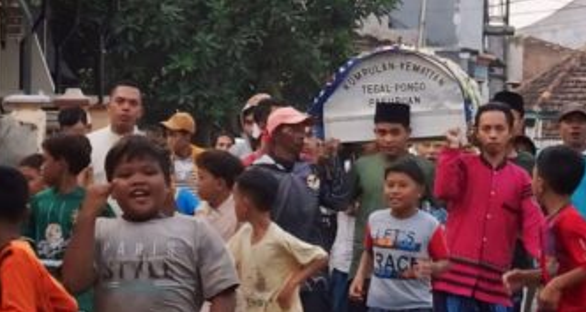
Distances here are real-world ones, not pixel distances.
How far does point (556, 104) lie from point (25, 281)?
4777 centimetres

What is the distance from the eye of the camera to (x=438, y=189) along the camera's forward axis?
14005mm

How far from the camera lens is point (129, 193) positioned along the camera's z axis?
8599 millimetres

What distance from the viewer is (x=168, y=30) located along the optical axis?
38258 mm

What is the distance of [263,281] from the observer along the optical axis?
12825 millimetres

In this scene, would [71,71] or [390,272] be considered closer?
[390,272]

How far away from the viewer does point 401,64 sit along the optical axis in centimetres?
1912

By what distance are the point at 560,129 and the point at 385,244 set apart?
4.28 m

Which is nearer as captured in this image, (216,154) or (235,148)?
(216,154)

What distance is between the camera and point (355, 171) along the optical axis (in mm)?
14847

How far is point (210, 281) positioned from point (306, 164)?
21.0 feet

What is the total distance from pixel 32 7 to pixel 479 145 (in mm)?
18319

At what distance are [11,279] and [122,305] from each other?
0.40 meters

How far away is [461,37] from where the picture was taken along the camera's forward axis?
67.5m

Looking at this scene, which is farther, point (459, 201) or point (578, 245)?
point (459, 201)

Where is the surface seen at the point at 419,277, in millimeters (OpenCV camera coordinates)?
(690, 666, 13257)

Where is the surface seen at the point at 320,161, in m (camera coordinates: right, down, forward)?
(0.17, 0.03, 15.25)

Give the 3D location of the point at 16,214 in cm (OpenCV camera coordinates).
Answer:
(-99, 21, 862)

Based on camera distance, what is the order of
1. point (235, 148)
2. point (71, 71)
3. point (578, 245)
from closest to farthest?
point (578, 245) < point (235, 148) < point (71, 71)

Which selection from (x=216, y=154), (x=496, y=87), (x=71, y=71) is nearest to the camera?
(x=216, y=154)

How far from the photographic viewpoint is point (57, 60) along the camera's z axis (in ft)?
104

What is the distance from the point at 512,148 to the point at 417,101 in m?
3.30

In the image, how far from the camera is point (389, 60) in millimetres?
19102
